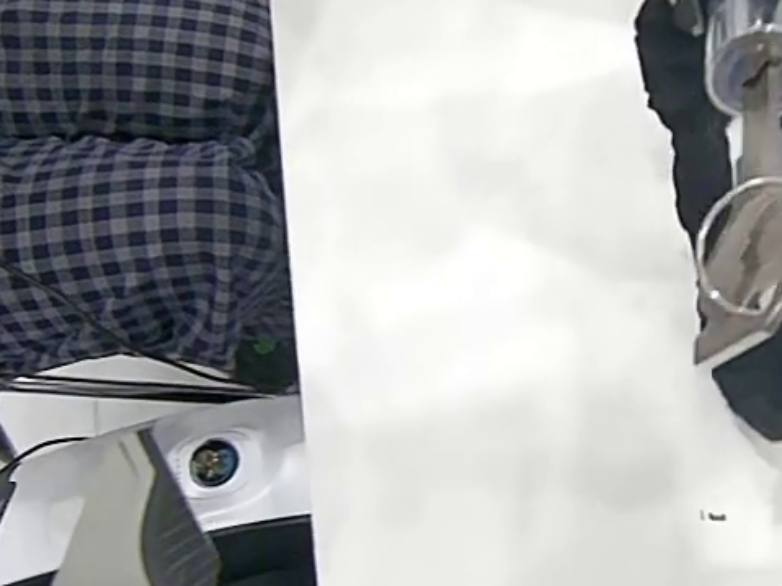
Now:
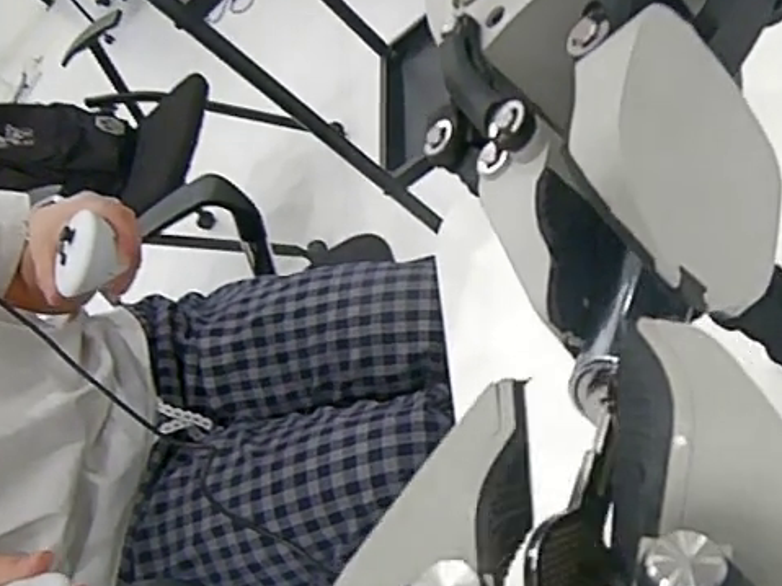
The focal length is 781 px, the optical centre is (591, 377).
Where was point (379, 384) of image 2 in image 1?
[165, 125]
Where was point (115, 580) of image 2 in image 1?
out of view
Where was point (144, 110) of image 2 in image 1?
out of view
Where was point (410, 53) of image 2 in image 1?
out of view
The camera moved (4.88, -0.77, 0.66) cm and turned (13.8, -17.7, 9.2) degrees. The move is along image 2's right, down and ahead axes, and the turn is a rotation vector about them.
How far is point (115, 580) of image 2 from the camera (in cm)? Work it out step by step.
Match in image 1: out of view, so can't triangulate
Estimated depth: about 73.9 cm
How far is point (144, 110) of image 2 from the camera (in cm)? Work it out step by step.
Match in image 1: out of view, so can't triangulate
Estimated depth: about 201.3 cm
